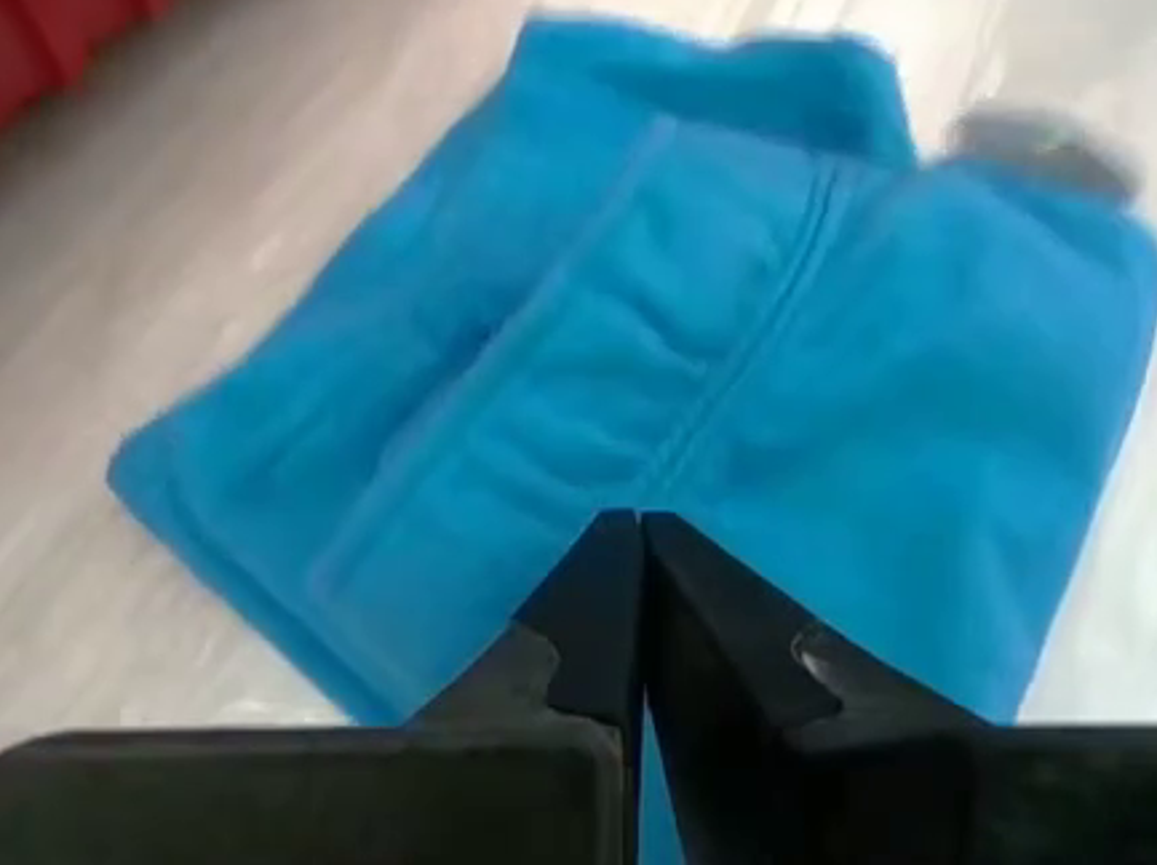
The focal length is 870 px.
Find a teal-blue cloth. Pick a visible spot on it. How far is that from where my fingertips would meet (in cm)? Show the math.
Where the fingertips would meet: pixel (635, 556), depth ≈ 11.0 cm
Teal-blue cloth: pixel (728, 319), depth ≈ 17.4 cm
Forward = object depth - fingertip depth = 17.4 - 11.0 = 6.4 cm
Right of the fingertips ≈ 2.5 cm
Down from the fingertips ≈ -3.6 cm
Total distance = √(forward² + right² + down²) = √(6.4² + 2.5² + (-3.6)²) = 7.8 cm
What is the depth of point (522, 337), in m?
0.17
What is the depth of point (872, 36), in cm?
26.3
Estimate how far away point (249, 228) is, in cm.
22.0
